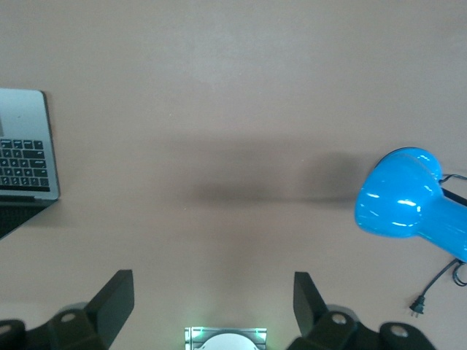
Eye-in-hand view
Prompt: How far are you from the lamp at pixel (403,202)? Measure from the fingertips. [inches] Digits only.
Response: 10.3

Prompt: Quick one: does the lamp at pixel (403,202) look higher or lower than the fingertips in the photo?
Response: higher

